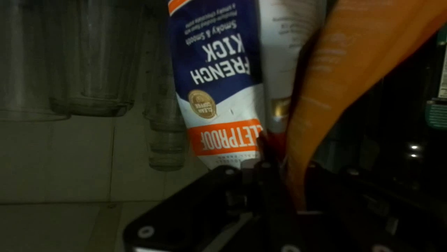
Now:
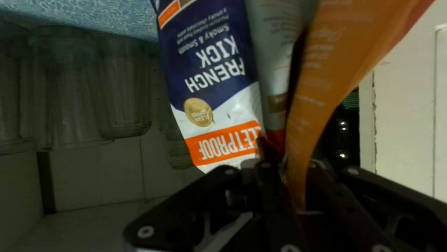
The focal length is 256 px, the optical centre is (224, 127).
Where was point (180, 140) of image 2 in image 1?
[167, 132]
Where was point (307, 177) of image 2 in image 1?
on the gripper
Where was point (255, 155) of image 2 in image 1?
moved
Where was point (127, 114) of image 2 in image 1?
[100, 83]
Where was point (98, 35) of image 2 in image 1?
out of view
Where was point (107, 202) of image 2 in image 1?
[55, 199]
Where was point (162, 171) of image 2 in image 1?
[138, 169]
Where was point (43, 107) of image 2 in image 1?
out of view
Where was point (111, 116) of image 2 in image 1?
[73, 80]
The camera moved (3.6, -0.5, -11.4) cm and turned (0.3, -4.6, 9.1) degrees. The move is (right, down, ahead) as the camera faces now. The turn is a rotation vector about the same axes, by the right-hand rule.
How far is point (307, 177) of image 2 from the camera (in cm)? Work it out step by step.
In image 1: it moves with the camera, so can't triangulate
Depth ≈ 11.6 cm
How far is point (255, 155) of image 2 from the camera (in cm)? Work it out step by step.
In image 1: it moved, so can't triangulate
Depth ≈ 16.5 cm
